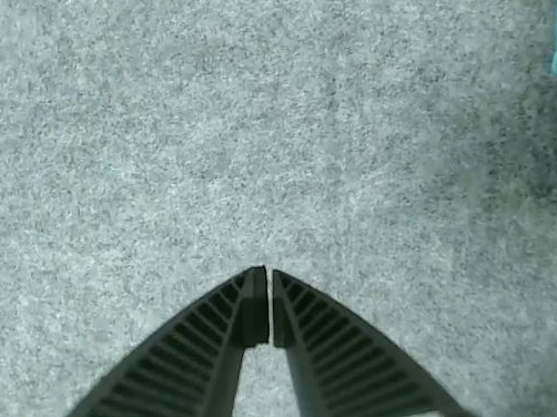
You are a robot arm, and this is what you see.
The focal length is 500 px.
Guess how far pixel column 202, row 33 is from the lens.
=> 0.215 m
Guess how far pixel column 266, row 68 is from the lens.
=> 0.211 m
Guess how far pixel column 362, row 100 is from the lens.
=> 0.204 m
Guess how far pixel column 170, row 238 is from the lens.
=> 0.227 m
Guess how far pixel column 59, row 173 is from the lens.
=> 0.235 m
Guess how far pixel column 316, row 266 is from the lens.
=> 0.216 m
